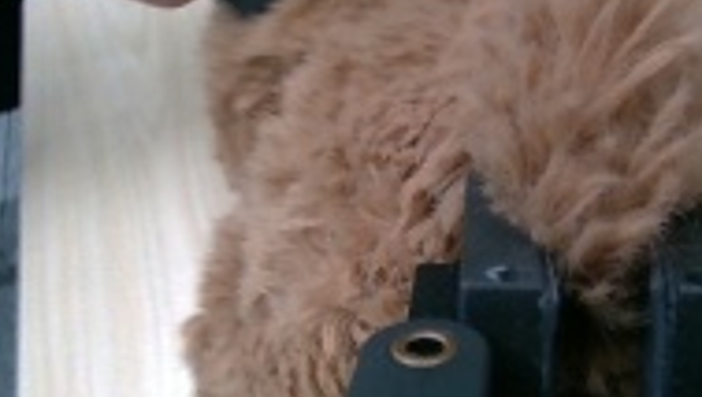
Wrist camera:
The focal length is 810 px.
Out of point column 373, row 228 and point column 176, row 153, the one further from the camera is point column 176, row 153.
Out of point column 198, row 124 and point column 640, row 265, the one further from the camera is point column 198, row 124.
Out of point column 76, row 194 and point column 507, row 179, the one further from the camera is point column 76, row 194.
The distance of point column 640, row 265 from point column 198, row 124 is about 33 centimeters.
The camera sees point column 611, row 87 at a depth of 9 centimeters.
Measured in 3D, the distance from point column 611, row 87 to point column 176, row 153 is 31 centimeters.
